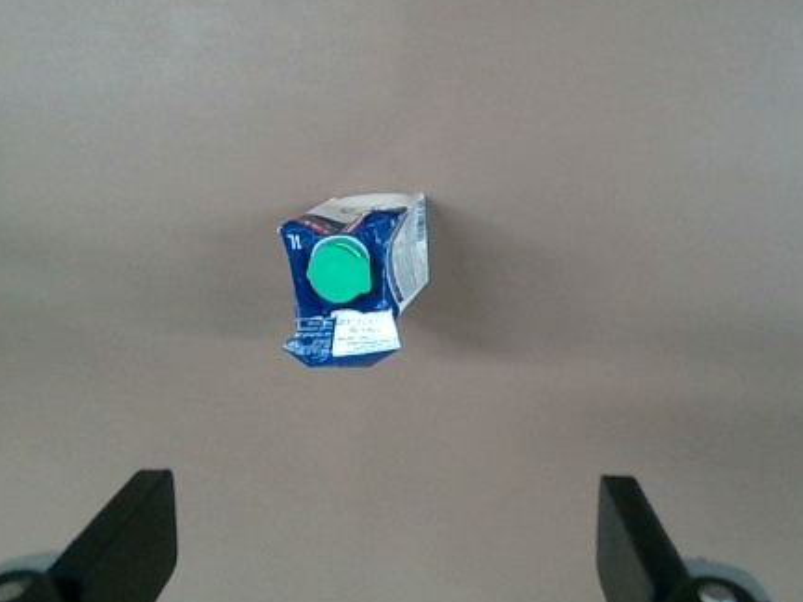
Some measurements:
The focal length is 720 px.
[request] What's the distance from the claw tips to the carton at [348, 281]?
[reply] The fingertips are 20.8 cm from the carton at [348, 281].
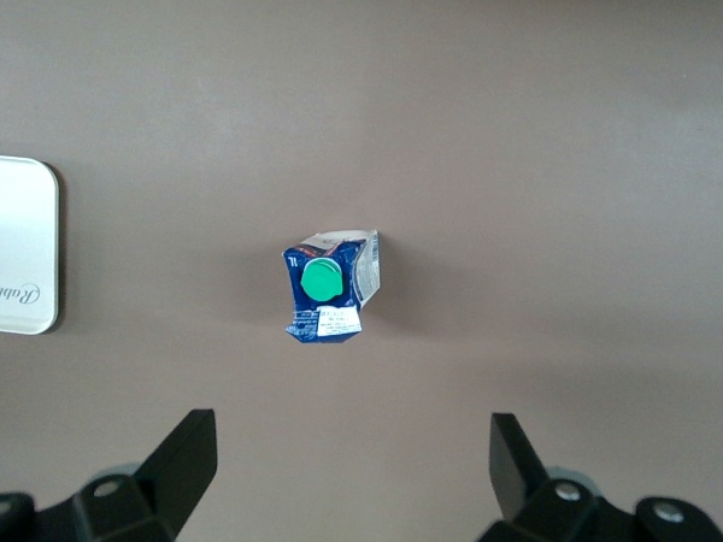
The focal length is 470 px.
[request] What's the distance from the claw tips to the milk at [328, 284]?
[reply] The fingertips are 20.8 cm from the milk at [328, 284].
